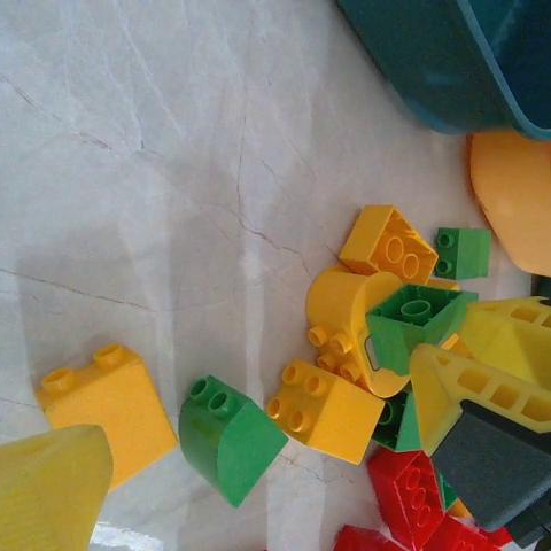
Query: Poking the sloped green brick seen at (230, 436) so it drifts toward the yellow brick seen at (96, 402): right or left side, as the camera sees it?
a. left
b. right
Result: b
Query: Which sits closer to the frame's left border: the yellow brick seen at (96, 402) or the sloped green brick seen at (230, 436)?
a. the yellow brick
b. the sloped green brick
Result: a
